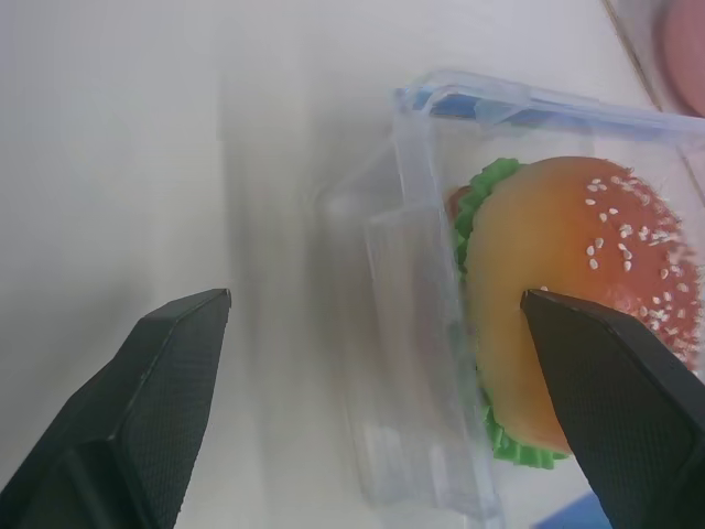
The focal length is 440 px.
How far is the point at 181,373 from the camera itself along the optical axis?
7.3 cm

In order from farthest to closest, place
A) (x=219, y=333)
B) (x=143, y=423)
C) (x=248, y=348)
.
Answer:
(x=248, y=348) → (x=219, y=333) → (x=143, y=423)

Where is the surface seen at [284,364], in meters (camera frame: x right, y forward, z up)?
(-0.021, 0.134, -0.030)

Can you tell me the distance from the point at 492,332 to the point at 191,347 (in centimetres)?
7.0

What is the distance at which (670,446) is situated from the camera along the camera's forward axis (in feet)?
0.197

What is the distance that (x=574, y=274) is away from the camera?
0.101m

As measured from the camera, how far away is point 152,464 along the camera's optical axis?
0.063 meters

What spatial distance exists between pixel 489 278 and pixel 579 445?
0.143 feet

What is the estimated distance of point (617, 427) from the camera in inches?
2.79

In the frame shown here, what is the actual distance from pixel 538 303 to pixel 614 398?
0.087 feet

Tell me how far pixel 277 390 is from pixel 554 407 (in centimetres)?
7.8

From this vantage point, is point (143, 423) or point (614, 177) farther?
point (614, 177)

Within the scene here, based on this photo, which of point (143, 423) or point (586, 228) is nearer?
point (143, 423)

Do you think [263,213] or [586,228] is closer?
[586,228]

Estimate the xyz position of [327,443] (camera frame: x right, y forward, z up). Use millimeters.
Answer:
(-8, 136, -56)

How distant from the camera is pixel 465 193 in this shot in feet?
0.406

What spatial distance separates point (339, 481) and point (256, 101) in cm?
12.8

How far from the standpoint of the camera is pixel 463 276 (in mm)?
115

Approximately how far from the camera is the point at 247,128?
145 millimetres

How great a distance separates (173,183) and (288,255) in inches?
1.61

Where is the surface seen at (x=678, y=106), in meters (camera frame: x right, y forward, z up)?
(0.225, 0.296, 0.110)

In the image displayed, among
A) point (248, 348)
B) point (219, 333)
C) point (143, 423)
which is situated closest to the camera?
point (143, 423)

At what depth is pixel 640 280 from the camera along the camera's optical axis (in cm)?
10.7
